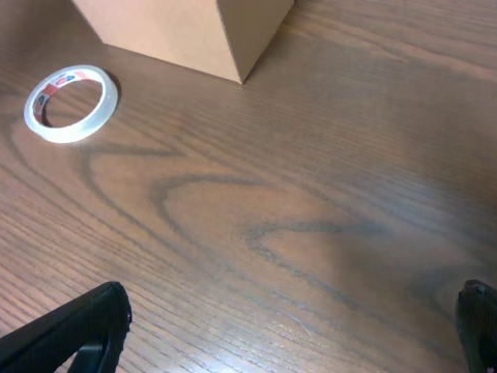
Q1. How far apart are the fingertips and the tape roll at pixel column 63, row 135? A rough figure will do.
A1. 13 in.

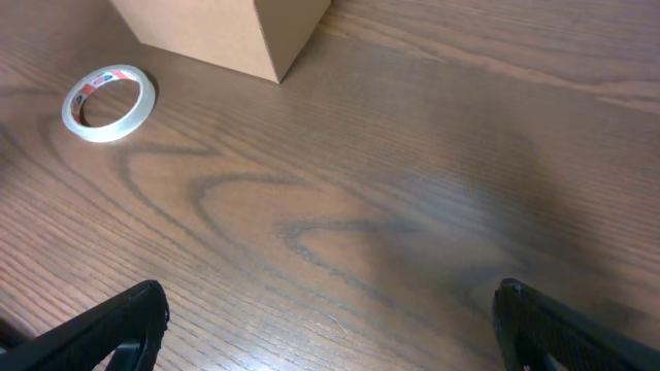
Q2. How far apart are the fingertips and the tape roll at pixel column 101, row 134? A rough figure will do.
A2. 13 in.

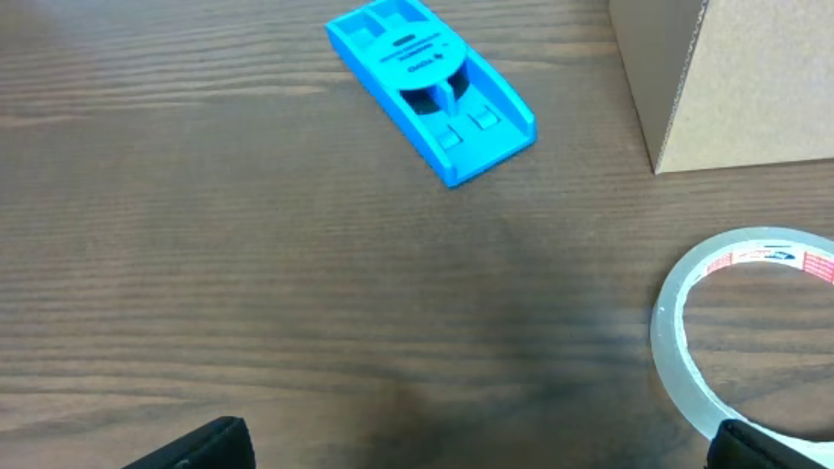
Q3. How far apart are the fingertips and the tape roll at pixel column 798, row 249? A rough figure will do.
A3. 7 in.

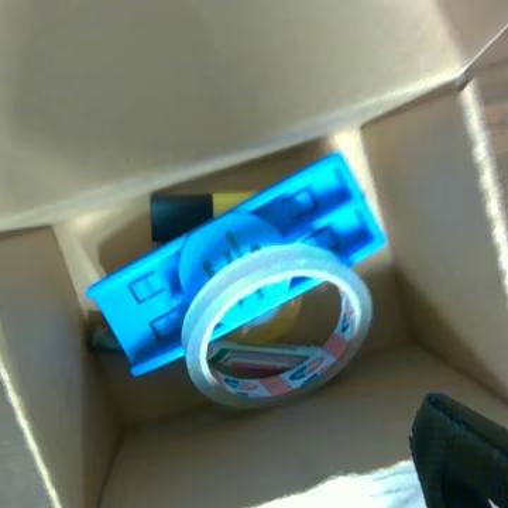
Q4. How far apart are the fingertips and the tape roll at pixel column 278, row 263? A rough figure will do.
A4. 4 in.

